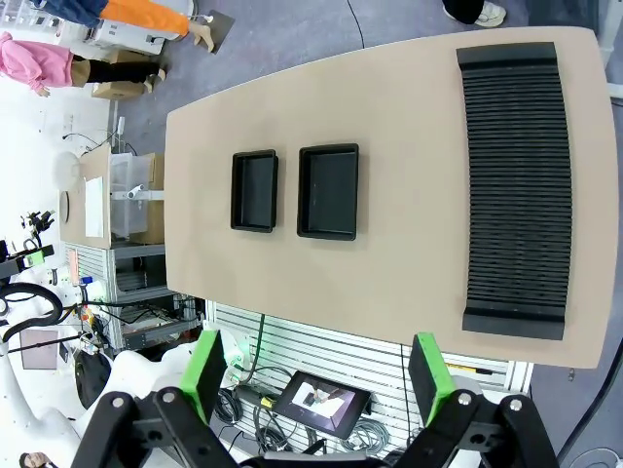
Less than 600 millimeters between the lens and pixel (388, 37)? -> No.
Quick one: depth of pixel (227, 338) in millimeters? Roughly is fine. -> 1129 millimeters.
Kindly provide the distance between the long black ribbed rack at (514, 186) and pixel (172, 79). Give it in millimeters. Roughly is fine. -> 2755 millimeters.
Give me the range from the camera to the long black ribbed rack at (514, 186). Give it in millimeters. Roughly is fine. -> 495 millimeters.
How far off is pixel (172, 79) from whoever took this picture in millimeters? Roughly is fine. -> 2477 millimeters.
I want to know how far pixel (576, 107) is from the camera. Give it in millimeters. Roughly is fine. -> 424 millimeters.
